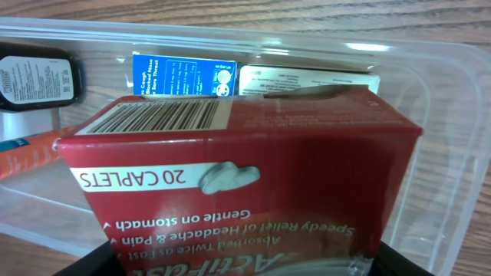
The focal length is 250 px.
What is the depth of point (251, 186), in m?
0.055
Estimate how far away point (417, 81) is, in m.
0.171
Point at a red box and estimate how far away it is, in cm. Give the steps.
Position in the image: (239, 186)
Endpoints: (83, 189), (401, 179)
Apparent size = sqrt((401 - 83)^2 + (189 - 179)^2) = 318 px
True size: about 7.1 cm
Depth = focal length * true size / apparent size = 250 * 7.1 / 318 = 5.6 cm
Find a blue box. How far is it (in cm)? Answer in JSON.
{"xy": [166, 75], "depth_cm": 17.9}
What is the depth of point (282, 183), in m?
0.055
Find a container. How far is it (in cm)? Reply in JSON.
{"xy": [435, 83], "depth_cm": 16.9}
